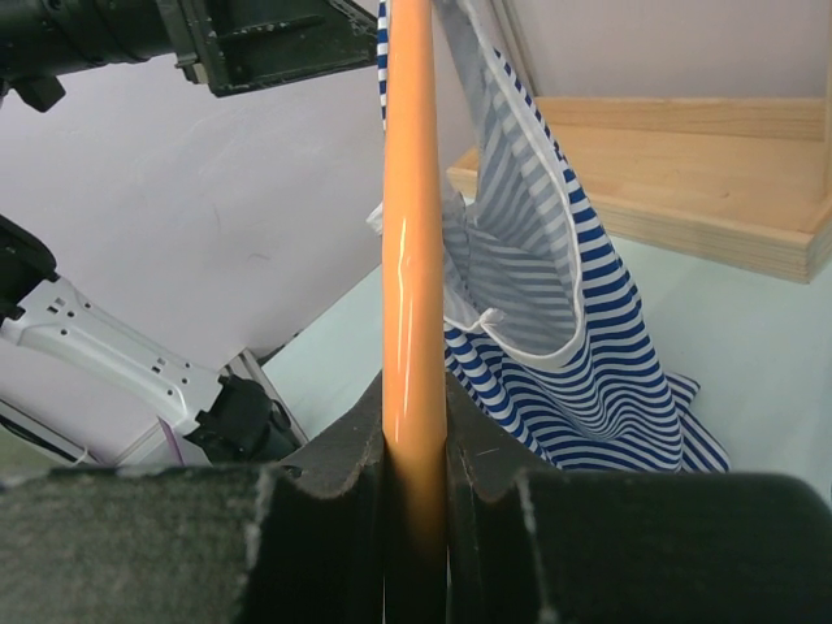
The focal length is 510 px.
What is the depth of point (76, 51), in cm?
25.5
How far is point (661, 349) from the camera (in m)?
0.514
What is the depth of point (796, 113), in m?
0.613
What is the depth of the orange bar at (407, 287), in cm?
9.8
